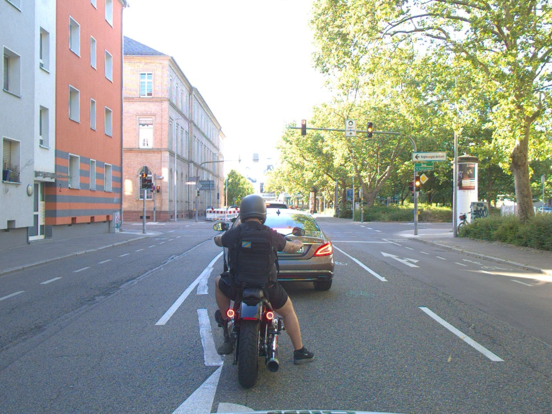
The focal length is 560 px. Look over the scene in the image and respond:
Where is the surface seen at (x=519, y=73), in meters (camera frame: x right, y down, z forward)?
(7.80, -4.08, 17.72)

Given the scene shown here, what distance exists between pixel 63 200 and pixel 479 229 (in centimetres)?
1742

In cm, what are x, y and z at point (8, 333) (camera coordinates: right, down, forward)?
(-336, 151, 704)

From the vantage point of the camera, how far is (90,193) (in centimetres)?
2594

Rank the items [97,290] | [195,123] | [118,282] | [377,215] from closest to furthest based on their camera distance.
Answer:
1. [97,290]
2. [118,282]
3. [377,215]
4. [195,123]

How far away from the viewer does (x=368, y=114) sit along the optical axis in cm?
4908

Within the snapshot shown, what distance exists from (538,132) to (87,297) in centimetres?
1891

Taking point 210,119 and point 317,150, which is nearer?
point 317,150

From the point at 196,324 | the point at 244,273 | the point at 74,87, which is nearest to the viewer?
the point at 244,273

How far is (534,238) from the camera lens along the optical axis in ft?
61.3

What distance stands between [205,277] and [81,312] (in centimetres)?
402

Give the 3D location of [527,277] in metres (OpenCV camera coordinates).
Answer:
(5.79, 1.54, 12.77)

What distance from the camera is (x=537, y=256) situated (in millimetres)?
16685

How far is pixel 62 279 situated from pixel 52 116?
1154 centimetres

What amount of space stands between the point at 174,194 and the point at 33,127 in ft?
104

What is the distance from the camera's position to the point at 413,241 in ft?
83.4

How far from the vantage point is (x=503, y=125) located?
20434 millimetres

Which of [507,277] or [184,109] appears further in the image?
[184,109]

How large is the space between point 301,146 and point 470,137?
2463 centimetres

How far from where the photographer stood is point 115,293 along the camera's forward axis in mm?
9957

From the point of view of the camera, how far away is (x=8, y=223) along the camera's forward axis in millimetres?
18244

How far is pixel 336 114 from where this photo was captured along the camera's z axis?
5274 centimetres

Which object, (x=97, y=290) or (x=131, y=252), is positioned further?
(x=131, y=252)
